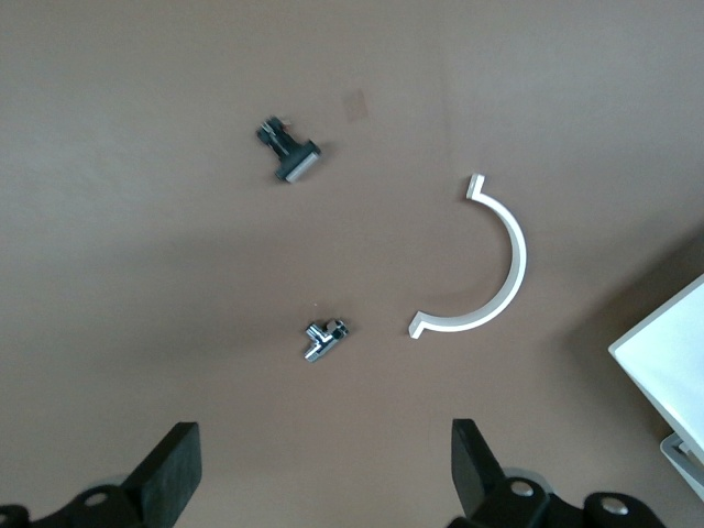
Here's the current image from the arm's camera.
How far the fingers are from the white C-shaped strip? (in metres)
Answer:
0.339
